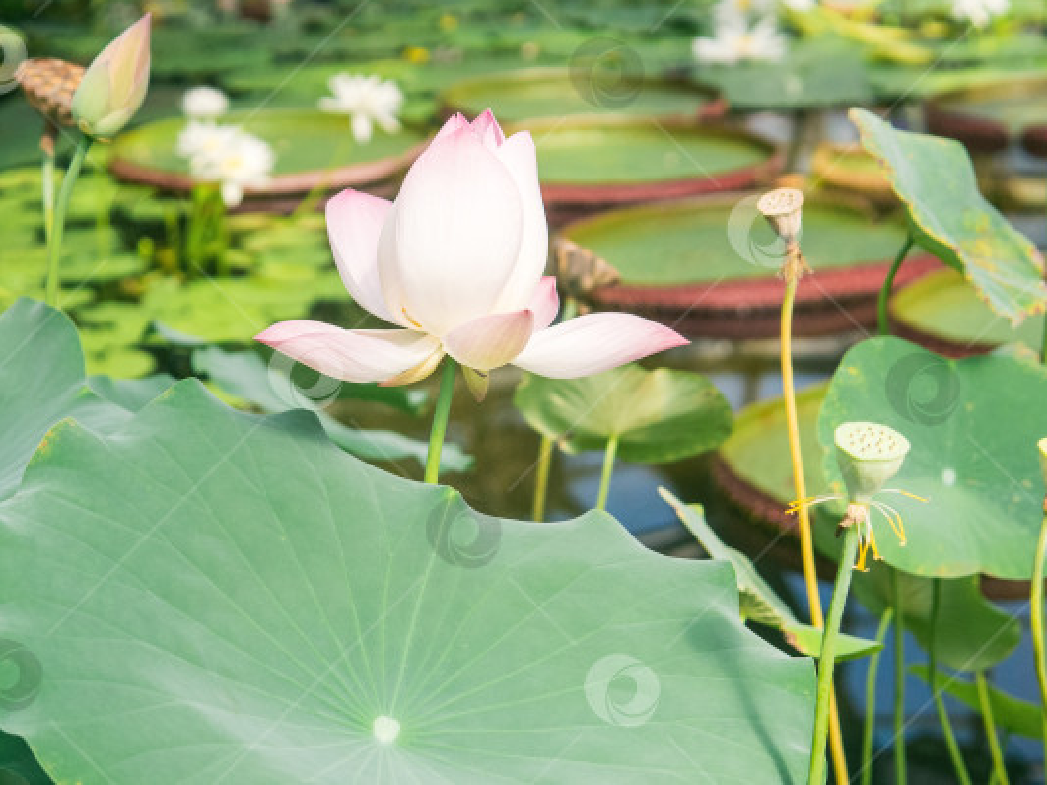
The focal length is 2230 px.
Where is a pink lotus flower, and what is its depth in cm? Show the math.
Position in the image: (458, 275)
Edges: (336, 263), (683, 338)
Size in pixels = √((683 − 336)² + (338 − 263)²) = 355 px
Real size ≈ 21.0 cm
Distance = focal length × real size ÷ size in pixels = 2230 × 21.0 ÷ 355 = 131.9 cm
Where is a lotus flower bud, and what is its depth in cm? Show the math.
Position in the image: (115, 81)
Edges: (89, 133), (150, 16)
Size in pixels = √((150 − 89)² + (133 − 16)²) = 132 px
Real size ≈ 8.9 cm
Distance = focal length × real size ÷ size in pixels = 2230 × 8.9 ÷ 132 = 150.4 cm
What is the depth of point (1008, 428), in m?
1.602
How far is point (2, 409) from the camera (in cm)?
148.9
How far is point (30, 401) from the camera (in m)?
1.483
